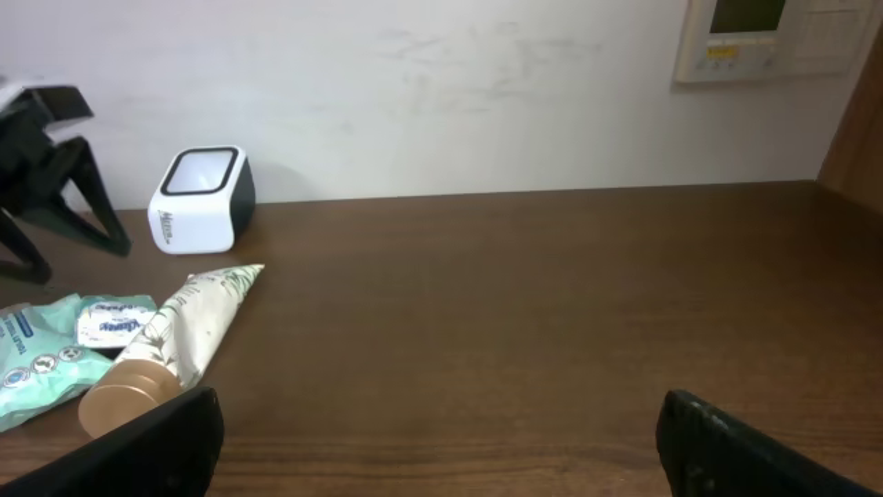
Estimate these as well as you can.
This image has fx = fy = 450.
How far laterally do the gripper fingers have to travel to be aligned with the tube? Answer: Left by 195 mm
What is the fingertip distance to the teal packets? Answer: 338 mm
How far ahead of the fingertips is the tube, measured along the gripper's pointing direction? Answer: 225 mm
